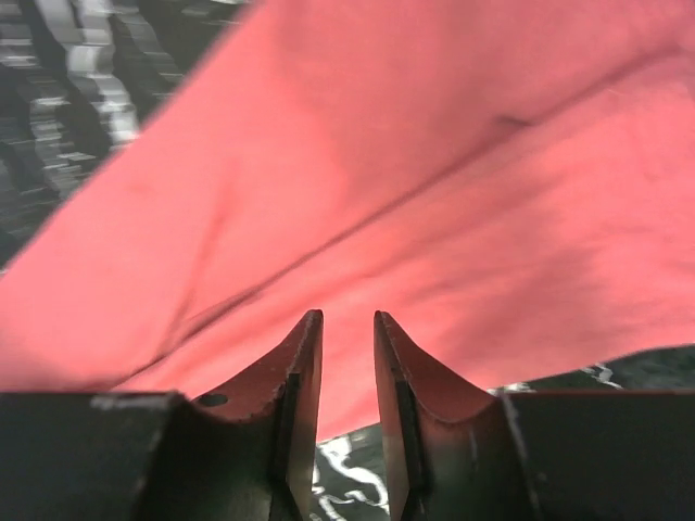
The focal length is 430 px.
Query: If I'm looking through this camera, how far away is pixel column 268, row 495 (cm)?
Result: About 6.6cm
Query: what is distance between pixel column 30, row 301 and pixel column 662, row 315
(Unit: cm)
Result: About 42.6cm
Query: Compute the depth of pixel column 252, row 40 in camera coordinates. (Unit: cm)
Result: About 21.7cm
